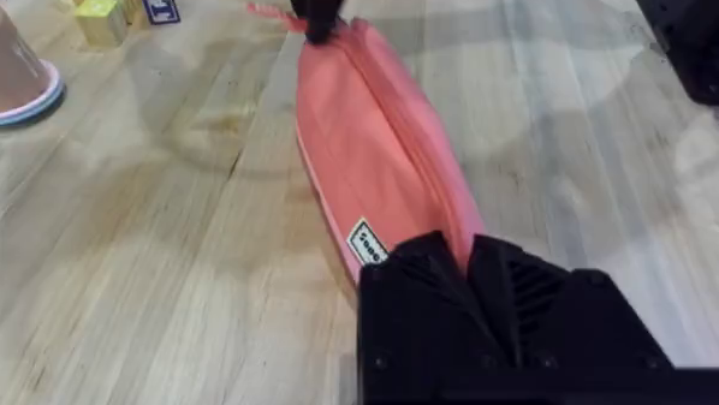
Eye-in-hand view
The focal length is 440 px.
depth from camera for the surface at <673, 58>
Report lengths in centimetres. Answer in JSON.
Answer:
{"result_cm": 43.9}
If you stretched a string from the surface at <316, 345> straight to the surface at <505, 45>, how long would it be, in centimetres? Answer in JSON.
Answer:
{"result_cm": 35.8}
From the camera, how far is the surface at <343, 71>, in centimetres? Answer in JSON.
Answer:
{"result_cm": 25.3}
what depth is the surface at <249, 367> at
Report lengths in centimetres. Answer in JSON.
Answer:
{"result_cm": 23.4}
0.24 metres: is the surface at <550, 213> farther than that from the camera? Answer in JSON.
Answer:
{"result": true}
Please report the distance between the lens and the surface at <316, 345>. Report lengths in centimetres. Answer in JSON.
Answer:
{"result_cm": 24.3}
